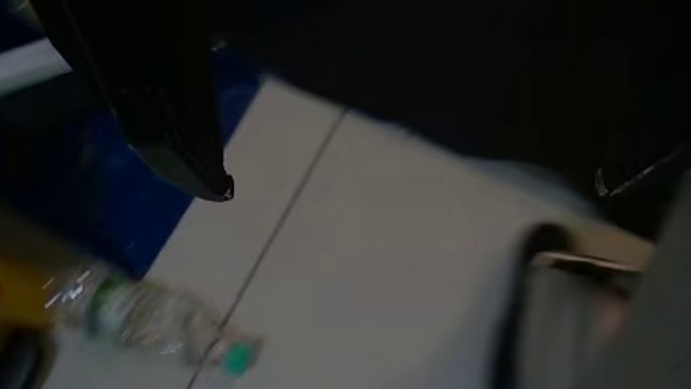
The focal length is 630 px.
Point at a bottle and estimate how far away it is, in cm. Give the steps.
Position in the image: (148, 316)
Edge pixels: (47, 289), (258, 346)
Apparent span = sqrt((258 - 47)^2 + (346 - 289)^2) = 219 px
Physical span ≈ 22.1 cm
Depth = focal length * physical span / apparent span = 630 * 22.1 / 219 = 63.6 cm
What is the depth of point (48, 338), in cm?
62.4
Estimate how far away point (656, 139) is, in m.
0.10
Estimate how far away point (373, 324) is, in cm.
61.8
